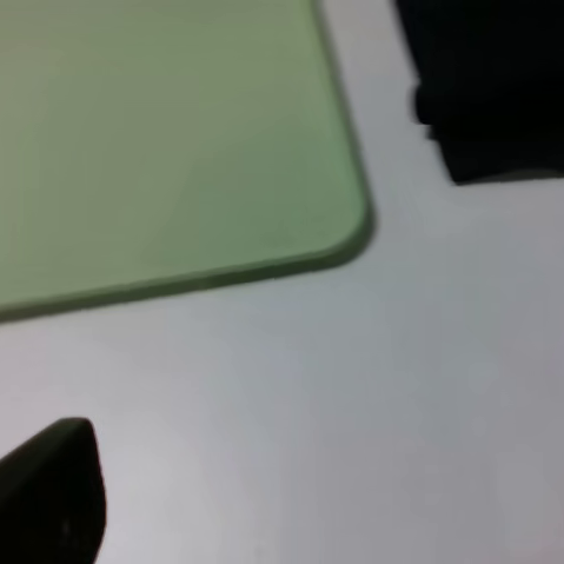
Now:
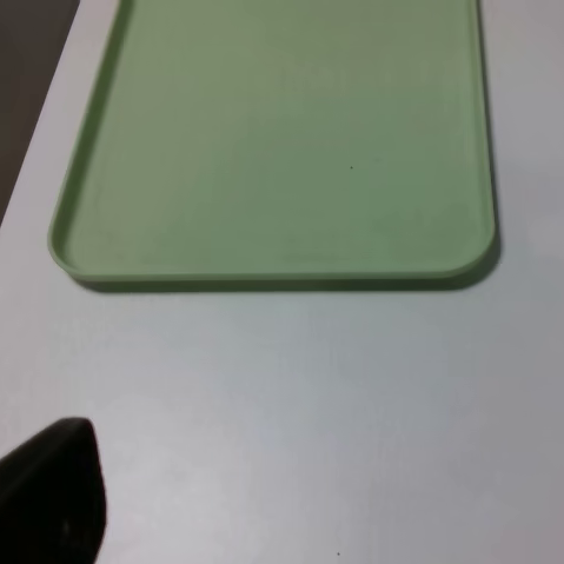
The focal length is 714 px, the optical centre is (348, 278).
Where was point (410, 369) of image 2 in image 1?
[304, 354]
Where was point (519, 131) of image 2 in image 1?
[376, 96]
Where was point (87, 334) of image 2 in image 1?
out of view
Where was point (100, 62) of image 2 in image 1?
out of view
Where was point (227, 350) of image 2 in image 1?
[112, 369]
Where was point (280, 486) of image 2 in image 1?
[190, 499]
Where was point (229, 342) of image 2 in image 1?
[112, 360]
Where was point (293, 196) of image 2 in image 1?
[157, 196]
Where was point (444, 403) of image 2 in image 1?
[343, 381]
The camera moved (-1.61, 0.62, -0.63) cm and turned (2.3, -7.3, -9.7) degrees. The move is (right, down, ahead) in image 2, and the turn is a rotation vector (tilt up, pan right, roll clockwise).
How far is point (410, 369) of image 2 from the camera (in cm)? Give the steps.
In image 1: (304, 354)
Lens distortion: small
Without the rotation = (304, 354) rotated by (-2.3, 7.3, 9.7) degrees = (380, 382)
Shift in x = 380 - 410 = -30 px
Pixels from centre = 380 - 348 = 32 px
Depth = (focal length · move right - pixels from centre · move ahead) / shift = (714 · (-1.61) - 32 · (-0.63)) / (-30) = (-1149.54 - (-20.16)) / (-30) = -1129.38 / (-30) = 37.6 cm
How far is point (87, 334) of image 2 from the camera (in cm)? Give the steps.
In image 1: out of view, so can't triangulate
Depth by eye ≈ 41.1 cm
